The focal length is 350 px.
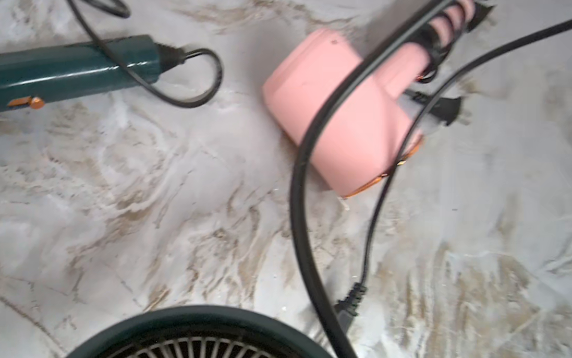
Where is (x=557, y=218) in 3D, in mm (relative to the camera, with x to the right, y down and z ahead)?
(294, 48, 483)

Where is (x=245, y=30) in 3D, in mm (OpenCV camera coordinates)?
(-43, -127, 345)

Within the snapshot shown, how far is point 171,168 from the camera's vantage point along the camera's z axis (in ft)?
0.906

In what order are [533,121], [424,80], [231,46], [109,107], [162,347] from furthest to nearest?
[533,121]
[424,80]
[231,46]
[109,107]
[162,347]

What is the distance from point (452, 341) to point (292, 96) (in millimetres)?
268

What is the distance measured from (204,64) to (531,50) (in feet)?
1.384

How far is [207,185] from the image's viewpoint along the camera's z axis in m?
0.288

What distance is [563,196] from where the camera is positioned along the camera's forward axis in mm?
498

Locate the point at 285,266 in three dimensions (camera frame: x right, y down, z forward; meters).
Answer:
(-0.003, 0.071, 0.304)

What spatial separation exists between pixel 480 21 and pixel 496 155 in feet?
0.463

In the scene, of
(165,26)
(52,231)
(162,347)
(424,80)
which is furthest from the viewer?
(424,80)

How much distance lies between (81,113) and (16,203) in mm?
81

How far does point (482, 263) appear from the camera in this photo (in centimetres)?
41.2

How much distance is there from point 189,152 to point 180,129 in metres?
0.020

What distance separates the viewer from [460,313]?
1.252 ft

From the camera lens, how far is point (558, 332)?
439mm

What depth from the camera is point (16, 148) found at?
22.2 centimetres

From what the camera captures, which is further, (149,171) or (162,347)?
(149,171)

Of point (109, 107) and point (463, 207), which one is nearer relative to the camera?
point (109, 107)

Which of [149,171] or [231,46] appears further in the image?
[231,46]

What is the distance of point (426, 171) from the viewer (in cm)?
40.7

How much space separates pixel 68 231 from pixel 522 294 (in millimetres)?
453

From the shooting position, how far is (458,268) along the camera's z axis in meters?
0.395
